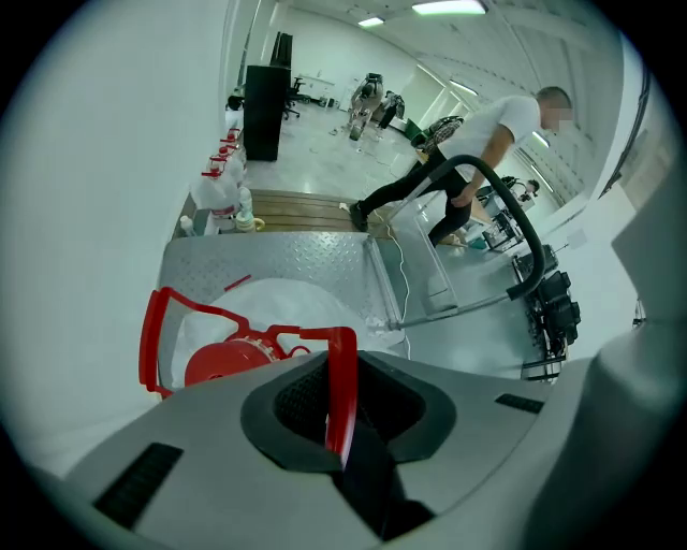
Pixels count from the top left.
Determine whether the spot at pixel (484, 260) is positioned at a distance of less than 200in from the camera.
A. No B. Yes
B
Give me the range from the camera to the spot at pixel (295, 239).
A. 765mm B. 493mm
A
